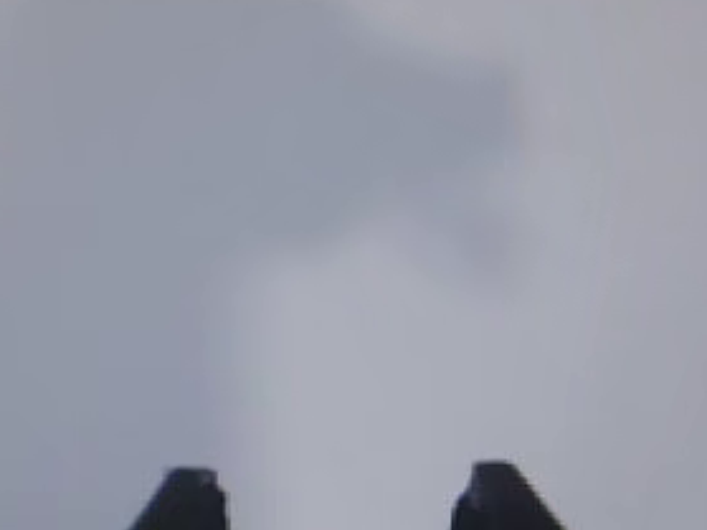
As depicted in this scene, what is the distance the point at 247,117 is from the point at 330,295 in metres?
0.049

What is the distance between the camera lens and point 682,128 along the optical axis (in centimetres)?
31.9

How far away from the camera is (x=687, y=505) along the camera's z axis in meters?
0.314

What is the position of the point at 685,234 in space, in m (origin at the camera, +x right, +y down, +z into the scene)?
(0.085, -0.008, 0.317)

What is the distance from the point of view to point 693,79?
1.048 ft

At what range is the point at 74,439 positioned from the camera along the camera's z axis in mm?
303

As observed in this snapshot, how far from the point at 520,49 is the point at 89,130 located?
11.0cm

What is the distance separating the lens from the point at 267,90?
1.018 ft

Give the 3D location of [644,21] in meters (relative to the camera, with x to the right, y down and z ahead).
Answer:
(0.075, -0.063, 0.319)

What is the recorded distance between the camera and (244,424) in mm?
306

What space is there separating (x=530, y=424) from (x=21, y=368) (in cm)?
12.6

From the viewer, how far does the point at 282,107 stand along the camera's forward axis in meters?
0.310

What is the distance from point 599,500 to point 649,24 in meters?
0.122

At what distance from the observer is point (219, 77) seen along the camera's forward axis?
310mm

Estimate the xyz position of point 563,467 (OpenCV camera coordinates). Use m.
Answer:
(0.053, 0.051, 0.312)

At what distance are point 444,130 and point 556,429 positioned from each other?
0.080 m

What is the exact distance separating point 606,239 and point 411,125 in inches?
2.26

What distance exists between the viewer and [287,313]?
30.8 centimetres
